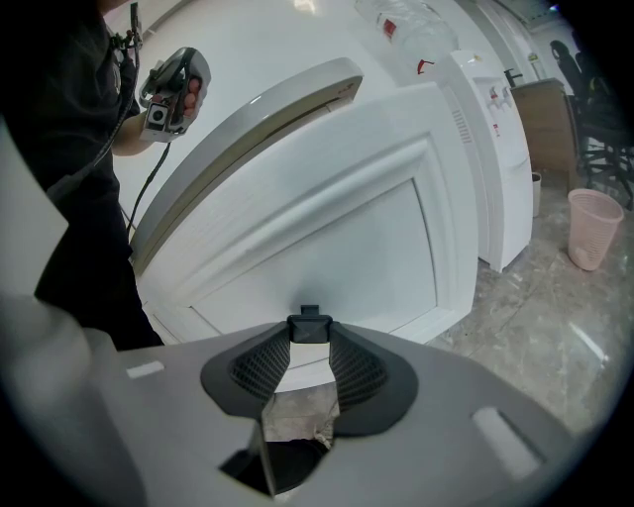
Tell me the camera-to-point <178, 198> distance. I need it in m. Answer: About 0.21 m
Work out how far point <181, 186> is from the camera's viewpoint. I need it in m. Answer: About 0.20 m
